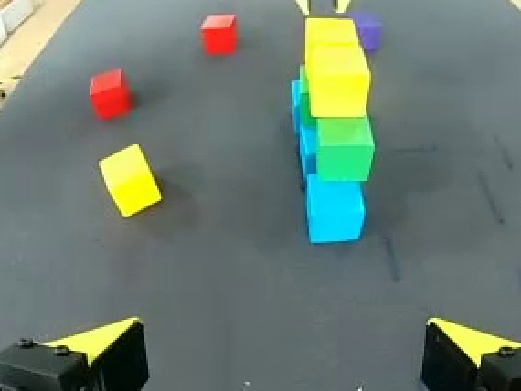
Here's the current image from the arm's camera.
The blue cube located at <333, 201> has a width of 0.03 m.
